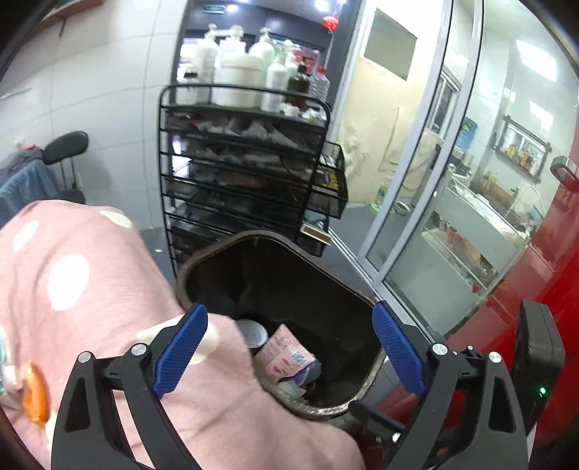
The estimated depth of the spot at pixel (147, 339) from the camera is 0.13 metres.
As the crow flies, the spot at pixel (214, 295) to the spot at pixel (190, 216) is 0.43 metres.
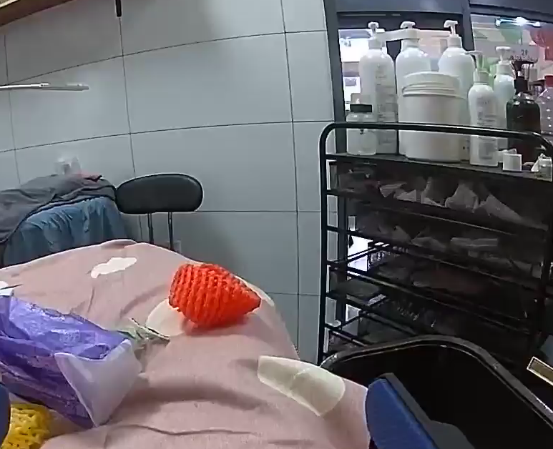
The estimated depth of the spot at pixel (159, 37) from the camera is 1.43 metres.
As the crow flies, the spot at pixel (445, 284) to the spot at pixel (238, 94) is 0.95 metres.
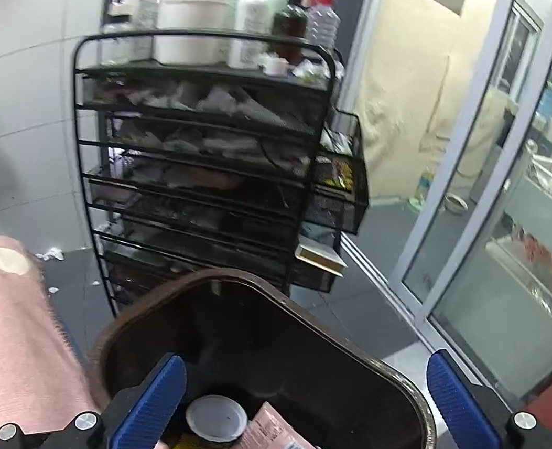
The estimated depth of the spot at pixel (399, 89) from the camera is 1.45 metres.
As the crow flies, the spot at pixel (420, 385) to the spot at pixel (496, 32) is 1.18 metres.
